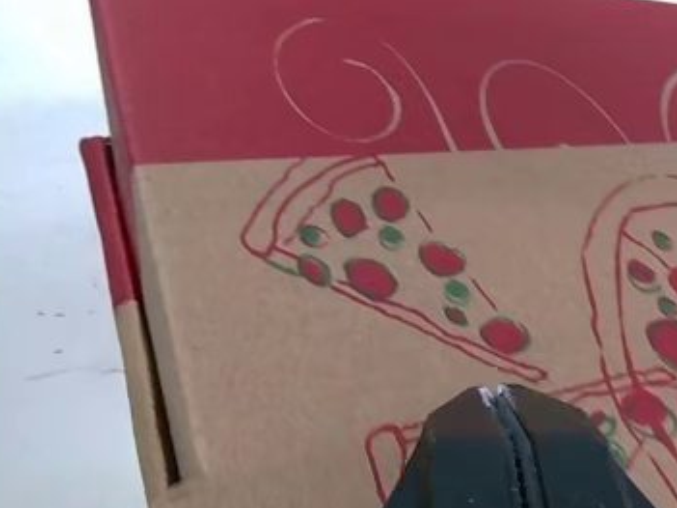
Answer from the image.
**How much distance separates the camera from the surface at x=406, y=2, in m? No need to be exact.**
Around 0.16m

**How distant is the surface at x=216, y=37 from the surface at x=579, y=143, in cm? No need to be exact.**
Around 7cm

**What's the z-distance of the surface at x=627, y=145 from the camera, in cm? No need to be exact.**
Around 15cm

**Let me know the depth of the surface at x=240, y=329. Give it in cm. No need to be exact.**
Around 11cm

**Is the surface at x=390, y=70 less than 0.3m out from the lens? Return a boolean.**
True

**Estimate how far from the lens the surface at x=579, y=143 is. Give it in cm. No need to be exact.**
Around 15cm

